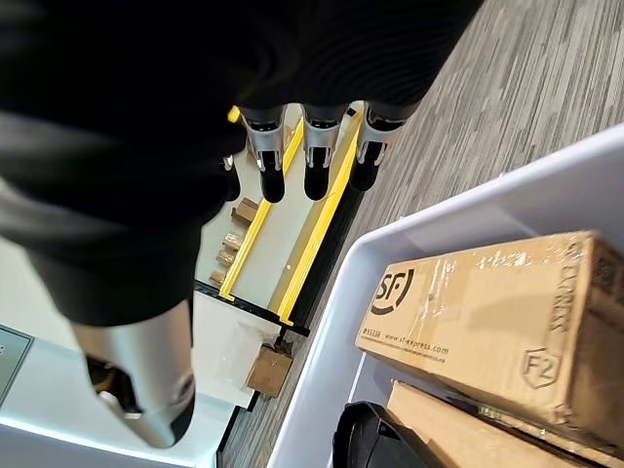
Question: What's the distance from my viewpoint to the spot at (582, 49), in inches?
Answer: 26 in.

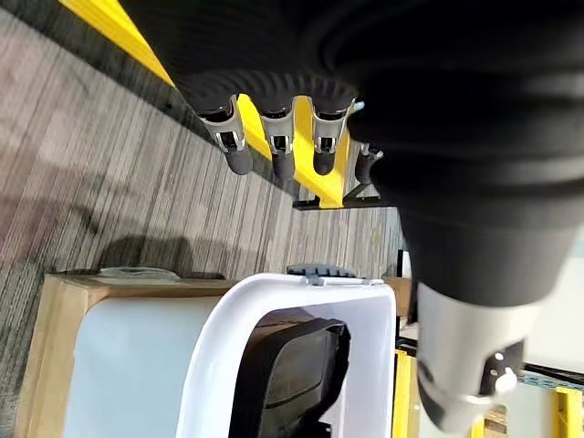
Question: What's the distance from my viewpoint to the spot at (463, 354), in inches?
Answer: 3 in.

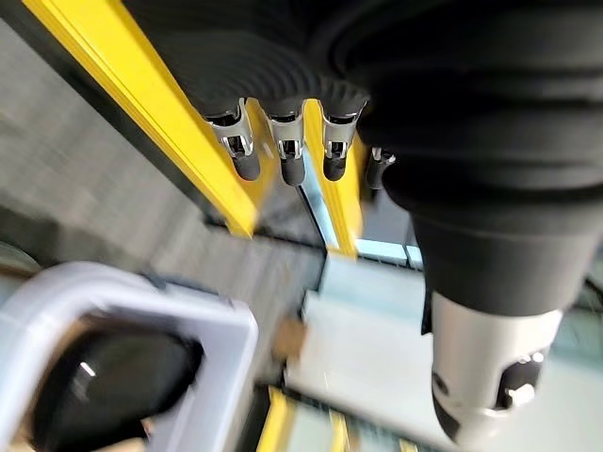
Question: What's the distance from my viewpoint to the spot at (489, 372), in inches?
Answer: 3 in.

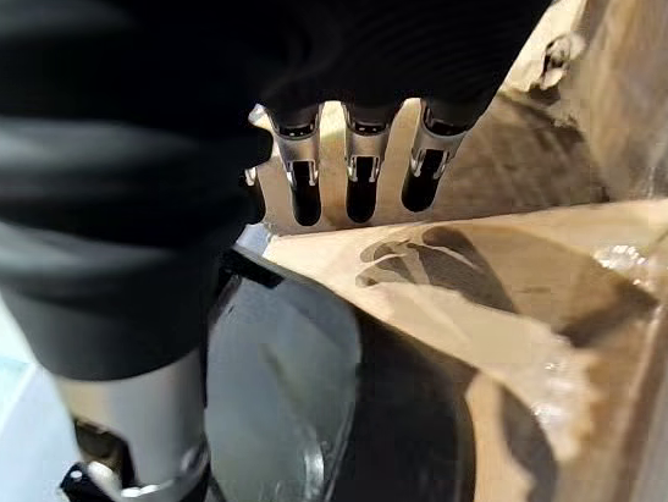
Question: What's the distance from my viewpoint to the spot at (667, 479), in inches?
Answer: 4 in.

